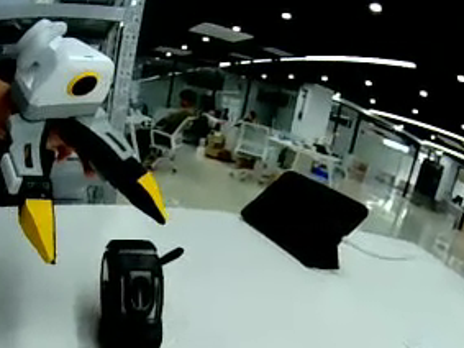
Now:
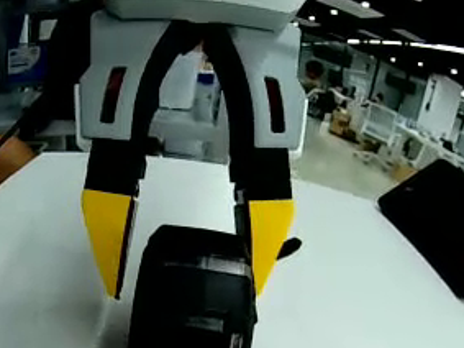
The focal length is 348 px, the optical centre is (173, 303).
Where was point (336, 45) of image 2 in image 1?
[208, 70]
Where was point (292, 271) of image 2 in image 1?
[178, 274]
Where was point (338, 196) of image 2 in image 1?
[210, 215]
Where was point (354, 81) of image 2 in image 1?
[227, 102]
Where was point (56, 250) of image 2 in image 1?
[23, 274]
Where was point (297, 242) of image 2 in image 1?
[180, 250]
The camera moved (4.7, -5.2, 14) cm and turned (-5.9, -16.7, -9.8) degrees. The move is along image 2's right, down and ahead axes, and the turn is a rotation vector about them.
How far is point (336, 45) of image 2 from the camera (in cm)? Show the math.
Match in image 1: (208, 70)
Lens distortion: too large to triangulate
Estimated depth ~ 398.5 cm
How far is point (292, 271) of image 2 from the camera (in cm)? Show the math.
Match in image 1: (178, 274)
Lens distortion: too large to triangulate
Estimated depth ~ 28.3 cm
